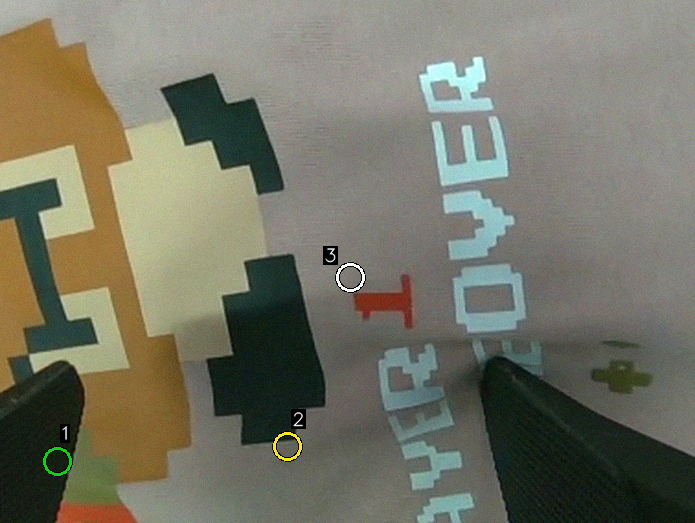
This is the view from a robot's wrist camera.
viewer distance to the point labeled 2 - 6 in.
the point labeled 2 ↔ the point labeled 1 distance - 2 in.
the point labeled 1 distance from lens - 5 in.
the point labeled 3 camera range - 6 in.
